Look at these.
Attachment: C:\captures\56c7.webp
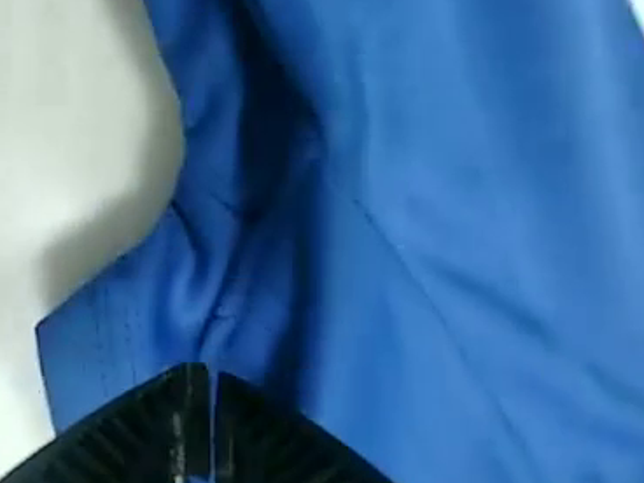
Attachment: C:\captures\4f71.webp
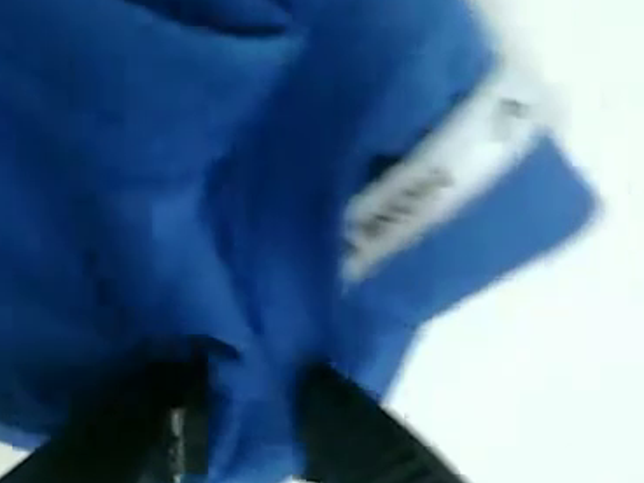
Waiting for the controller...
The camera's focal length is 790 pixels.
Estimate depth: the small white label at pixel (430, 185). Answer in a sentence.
It's about 0.115 m away.
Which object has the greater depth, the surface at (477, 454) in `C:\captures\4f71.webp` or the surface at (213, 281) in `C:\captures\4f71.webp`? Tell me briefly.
The surface at (477, 454) in `C:\captures\4f71.webp`.
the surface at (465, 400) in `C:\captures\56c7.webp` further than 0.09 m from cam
Yes.
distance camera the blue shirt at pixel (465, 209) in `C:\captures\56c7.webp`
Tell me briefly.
About 0.161 m from the camera.
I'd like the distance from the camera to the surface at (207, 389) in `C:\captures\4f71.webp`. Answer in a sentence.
The surface at (207, 389) in `C:\captures\4f71.webp` sits about 0.126 m away.
